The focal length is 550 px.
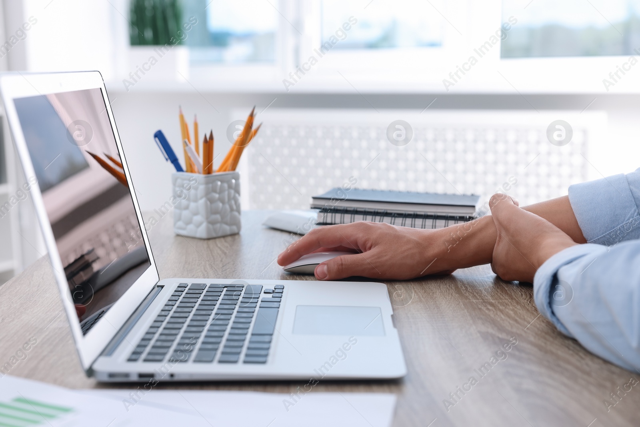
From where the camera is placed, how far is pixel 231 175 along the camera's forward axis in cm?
101

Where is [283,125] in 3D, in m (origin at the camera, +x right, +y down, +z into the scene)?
(-0.14, -0.34, 2.12)

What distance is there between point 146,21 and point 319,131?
89 centimetres

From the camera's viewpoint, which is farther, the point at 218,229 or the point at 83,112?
the point at 218,229

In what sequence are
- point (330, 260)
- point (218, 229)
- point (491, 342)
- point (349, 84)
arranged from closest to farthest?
point (491, 342) < point (330, 260) < point (218, 229) < point (349, 84)

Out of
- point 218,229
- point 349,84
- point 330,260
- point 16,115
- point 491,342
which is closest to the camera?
point 16,115

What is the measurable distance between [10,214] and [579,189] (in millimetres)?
2067

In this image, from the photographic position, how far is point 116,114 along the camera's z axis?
7.79 ft

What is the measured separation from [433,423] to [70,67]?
7.38 feet

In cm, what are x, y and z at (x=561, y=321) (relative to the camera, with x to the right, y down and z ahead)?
(24, 11, 55)

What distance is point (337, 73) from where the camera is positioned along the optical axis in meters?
2.22

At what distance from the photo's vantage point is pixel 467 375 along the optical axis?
0.47 meters

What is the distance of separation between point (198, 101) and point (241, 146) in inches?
54.4

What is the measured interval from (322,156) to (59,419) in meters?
1.77

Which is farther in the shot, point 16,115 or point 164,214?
point 164,214

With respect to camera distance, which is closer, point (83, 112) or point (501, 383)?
point (501, 383)

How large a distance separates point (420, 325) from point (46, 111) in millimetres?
421

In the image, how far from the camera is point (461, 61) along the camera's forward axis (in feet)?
6.91

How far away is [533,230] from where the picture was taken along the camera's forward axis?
671 mm

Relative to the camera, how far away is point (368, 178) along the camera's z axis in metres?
2.10

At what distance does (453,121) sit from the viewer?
1.98 metres

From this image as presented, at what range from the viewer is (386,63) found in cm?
219

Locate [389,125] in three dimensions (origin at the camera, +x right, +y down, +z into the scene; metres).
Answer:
(0.26, -0.33, 2.04)
